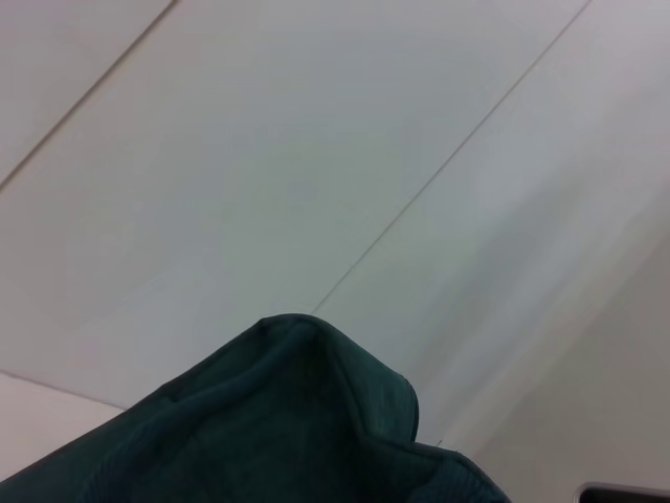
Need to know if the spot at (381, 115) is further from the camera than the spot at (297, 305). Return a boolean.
false
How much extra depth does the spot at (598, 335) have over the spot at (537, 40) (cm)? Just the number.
94
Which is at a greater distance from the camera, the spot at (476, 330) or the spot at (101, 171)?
spot at (476, 330)
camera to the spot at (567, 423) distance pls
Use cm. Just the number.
158
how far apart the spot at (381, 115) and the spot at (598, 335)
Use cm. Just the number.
126
